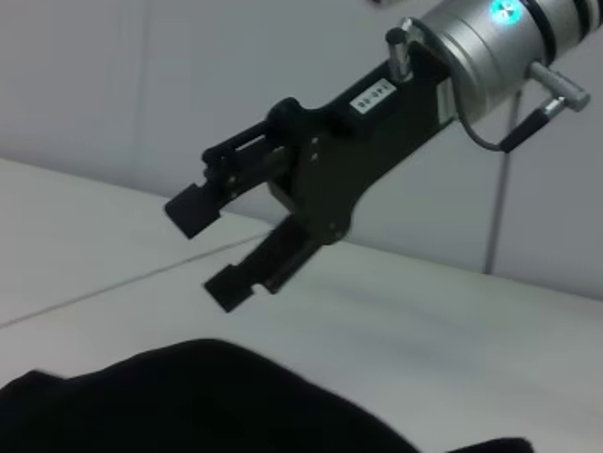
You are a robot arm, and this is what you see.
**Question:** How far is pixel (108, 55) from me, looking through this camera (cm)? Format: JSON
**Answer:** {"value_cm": 102.9}

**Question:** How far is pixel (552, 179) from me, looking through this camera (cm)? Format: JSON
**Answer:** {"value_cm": 87.9}

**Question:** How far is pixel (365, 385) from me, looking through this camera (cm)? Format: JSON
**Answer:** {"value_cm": 61.7}

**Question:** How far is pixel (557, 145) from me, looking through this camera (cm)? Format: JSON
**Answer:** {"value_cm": 87.2}

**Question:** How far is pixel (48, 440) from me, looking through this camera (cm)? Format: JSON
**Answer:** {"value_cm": 44.1}

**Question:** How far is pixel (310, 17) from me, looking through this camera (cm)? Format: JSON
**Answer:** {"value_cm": 94.1}

